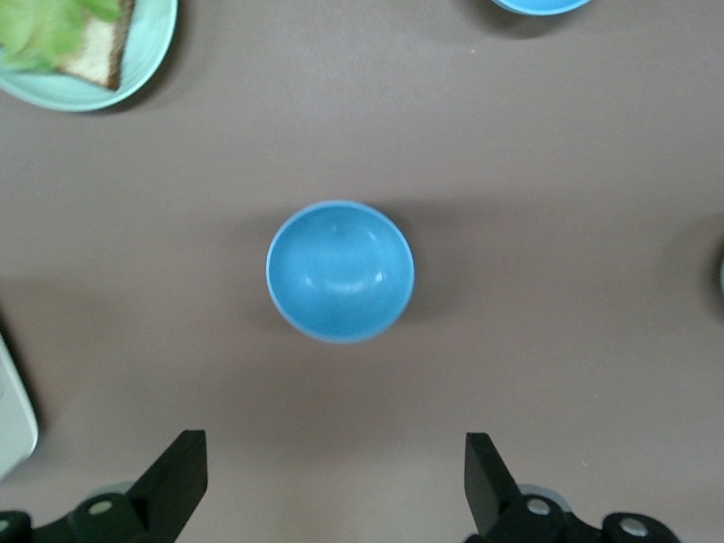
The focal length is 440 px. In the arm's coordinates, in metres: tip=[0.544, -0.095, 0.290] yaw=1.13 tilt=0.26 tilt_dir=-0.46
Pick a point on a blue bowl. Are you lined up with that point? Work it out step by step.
Blue bowl: at (341, 266)
Spot straight below the gripper: (355, 243)
Offset right in the picture: about -0.015 m
Offset up in the picture: about -0.024 m
Picture right, in the arm's axes = (cos(yaw), sin(yaw)) = (cos(1.13), sin(1.13)) = (0.427, 0.904)
Picture up, in the arm's axes = (-sin(yaw), cos(yaw)) = (-0.904, 0.427)
Move = offset right * picture right + offset up * picture up = -0.015 * (0.427, 0.904) + (-0.024) * (-0.904, 0.427) = (0.015, -0.024) m
New position = tip + move = (0.544, -0.095) + (0.015, -0.024) = (0.559, -0.119) m
Length of the move = sqrt(0.015^2 + (-0.024)^2) = 0.028 m
Lined up (within 0.02 m)? 0.028 >= 0.02, so no
